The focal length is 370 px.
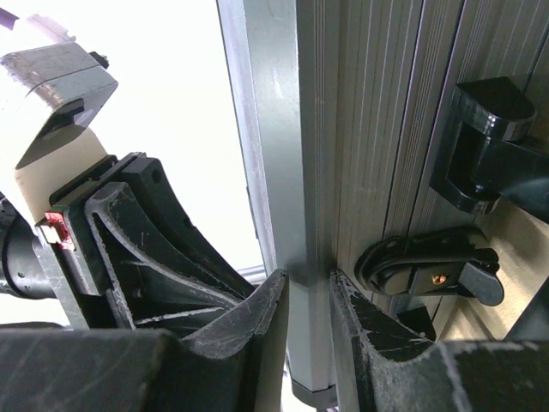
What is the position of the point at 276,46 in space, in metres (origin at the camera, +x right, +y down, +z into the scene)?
(0.001, -0.037, 0.086)

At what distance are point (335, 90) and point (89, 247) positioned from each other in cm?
14.2

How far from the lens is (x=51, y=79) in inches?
5.77

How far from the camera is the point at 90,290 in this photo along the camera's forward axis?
18.9cm

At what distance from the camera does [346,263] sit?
139 millimetres

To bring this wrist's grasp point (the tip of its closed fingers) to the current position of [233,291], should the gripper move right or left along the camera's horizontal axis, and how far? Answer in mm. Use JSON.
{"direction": "left", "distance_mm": 36}

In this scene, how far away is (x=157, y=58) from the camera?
449mm

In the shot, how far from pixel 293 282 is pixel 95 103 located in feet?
0.384

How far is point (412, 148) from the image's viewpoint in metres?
0.108

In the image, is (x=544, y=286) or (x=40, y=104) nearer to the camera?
(x=544, y=286)

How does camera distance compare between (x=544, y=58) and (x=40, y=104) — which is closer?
(x=544, y=58)

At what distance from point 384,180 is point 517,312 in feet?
0.314

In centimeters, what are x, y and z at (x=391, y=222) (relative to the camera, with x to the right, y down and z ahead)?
(4.2, 0.6, 12.9)

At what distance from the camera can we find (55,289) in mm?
190

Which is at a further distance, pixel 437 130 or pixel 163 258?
pixel 163 258

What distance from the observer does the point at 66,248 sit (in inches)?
7.00

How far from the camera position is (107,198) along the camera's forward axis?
175mm

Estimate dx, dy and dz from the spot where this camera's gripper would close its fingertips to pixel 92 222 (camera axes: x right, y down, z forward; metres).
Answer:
(-0.095, -0.021, 0.028)

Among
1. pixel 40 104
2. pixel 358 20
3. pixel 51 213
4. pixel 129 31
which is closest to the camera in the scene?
pixel 358 20

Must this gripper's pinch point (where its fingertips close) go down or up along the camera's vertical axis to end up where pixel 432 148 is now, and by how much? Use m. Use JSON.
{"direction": "up", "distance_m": 0.046}

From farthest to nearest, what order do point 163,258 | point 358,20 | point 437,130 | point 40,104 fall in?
point 163,258
point 40,104
point 437,130
point 358,20

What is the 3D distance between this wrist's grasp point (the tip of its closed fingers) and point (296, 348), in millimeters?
60

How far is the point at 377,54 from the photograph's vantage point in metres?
0.087

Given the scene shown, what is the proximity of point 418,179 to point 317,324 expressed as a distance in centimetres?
8.1

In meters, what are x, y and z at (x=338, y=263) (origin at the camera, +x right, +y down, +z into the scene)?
(0.024, 0.022, 0.138)

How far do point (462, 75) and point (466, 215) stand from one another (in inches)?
2.37

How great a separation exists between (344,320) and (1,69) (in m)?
0.149
